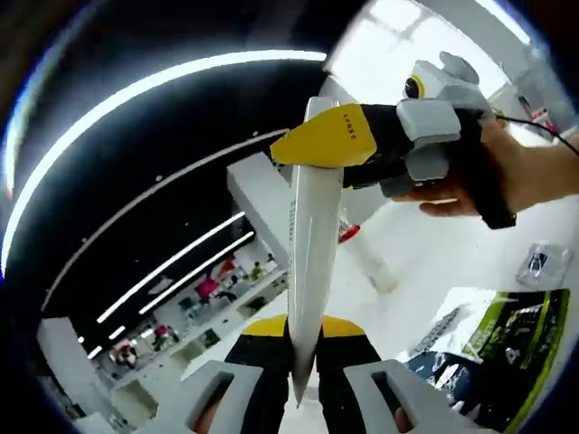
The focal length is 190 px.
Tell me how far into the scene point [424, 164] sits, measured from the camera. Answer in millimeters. 82 millimeters
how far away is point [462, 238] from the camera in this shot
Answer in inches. 9.2 inches
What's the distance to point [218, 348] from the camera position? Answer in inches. 24.9 inches
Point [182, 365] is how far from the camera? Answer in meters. 1.657 meters
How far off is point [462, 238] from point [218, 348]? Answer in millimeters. 877 millimeters
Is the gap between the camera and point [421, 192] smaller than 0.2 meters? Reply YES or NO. YES
